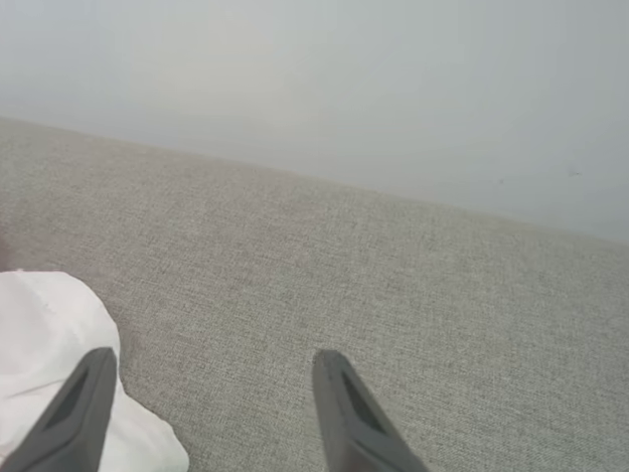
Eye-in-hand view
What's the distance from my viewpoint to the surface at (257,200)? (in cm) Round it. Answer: 31
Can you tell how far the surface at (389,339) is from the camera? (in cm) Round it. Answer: 24
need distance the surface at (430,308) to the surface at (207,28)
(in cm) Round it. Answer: 31
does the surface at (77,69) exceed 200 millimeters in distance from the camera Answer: yes
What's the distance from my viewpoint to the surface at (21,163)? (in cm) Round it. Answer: 31
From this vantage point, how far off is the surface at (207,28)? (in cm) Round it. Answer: 42
